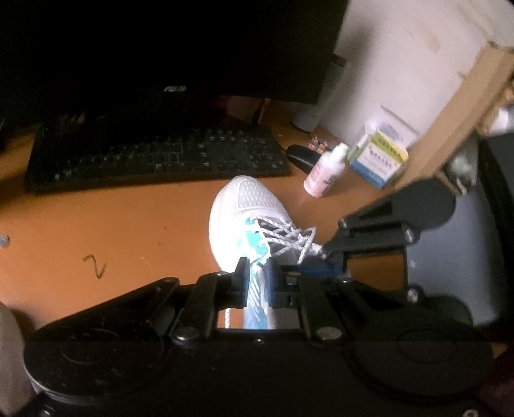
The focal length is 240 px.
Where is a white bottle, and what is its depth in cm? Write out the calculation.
Pixel: (331, 165)
Edges: (317, 162), (338, 176)
Size in the image = √((338 − 317)² + (176 − 162)²) = 25 px
Physical size ≈ 4.2 cm
Distance = focal length × physical size / size in the image = 240 × 4.2 / 25 = 40.3 cm
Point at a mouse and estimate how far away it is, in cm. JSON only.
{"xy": [302, 157], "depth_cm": 45.0}
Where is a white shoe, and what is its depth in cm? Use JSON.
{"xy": [250, 225], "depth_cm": 23.7}
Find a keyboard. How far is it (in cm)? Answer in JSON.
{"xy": [70, 158], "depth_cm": 25.1}
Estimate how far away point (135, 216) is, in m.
0.273
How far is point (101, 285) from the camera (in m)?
0.206
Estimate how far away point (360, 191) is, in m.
0.501
